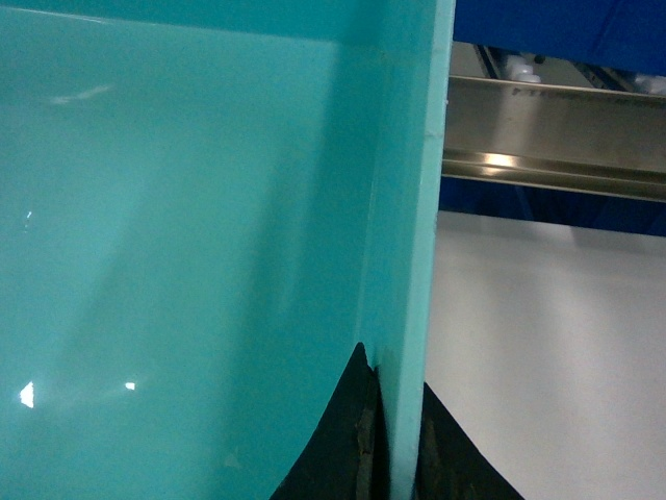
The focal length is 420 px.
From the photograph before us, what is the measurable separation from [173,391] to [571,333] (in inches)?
15.07

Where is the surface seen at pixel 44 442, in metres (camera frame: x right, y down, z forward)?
(-0.113, 0.071, 0.159)

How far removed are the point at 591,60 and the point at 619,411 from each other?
0.316 m

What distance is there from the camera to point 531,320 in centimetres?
41.6

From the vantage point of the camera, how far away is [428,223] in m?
0.074

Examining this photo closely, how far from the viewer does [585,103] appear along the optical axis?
0.356 meters

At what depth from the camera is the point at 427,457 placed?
0.067 metres

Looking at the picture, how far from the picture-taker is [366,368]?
0.085 metres

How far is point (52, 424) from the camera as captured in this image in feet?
0.529

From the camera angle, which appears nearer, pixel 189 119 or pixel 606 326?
pixel 189 119

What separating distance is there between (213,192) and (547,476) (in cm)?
33.9

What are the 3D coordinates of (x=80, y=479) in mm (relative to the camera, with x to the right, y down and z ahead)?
(-98, 84, 156)

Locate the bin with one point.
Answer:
[406,208]

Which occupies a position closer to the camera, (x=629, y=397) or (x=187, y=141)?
(x=187, y=141)

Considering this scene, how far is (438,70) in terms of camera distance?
81 millimetres

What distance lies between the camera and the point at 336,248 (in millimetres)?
185

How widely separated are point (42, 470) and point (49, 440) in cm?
1.0
